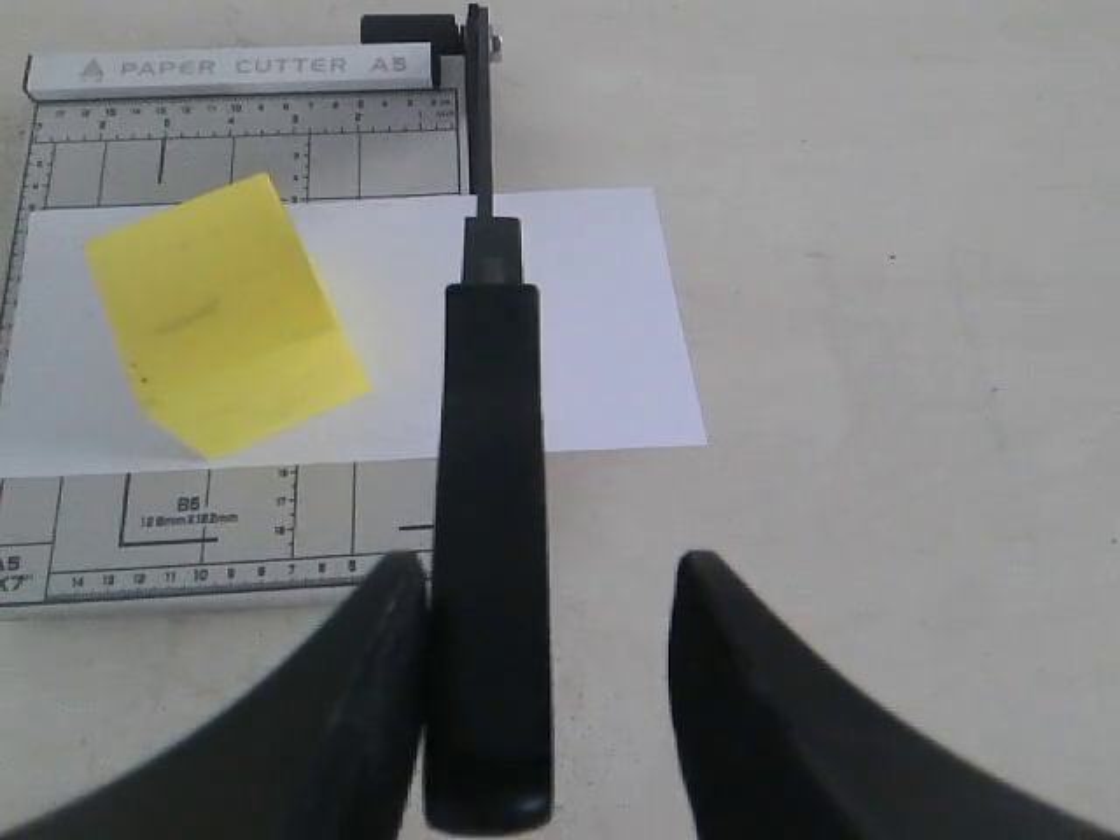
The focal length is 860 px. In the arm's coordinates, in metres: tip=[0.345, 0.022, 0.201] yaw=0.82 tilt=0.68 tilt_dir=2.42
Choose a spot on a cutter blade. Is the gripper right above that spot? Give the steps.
Cutter blade: at (490, 525)
Going straight down, the gripper lands at: (552, 613)
Error right in the picture ≈ -0.009 m
Error up in the picture ≈ 0.012 m
Picture right, in the arm's axes = (cos(yaw), sin(yaw)) = (cos(0.82), sin(0.82)) = (0.682, 0.731)
Picture up, in the arm's axes = (-sin(yaw), cos(yaw)) = (-0.731, 0.682)
Move = error right × picture right + error up × picture up = -0.009 × (0.682, 0.731) + 0.012 × (-0.731, 0.682) = (-0.015, 0.002) m
Goal = tip + move = (0.345, 0.022) + (-0.015, 0.002) = (0.330, 0.024) m
Length of the move = √((-0.015)² + 0.002²) = 0.015 m
Lined up (within 0.02 m)? 0.015 < 0.02, so yes
